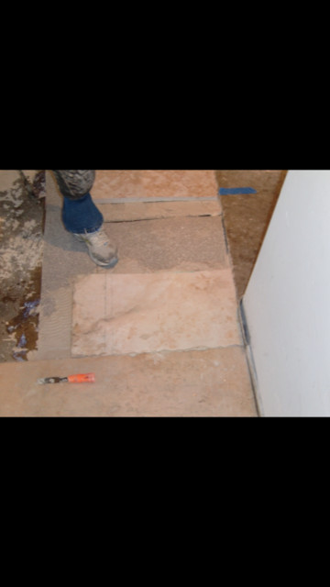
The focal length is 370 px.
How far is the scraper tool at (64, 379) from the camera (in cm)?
164.6
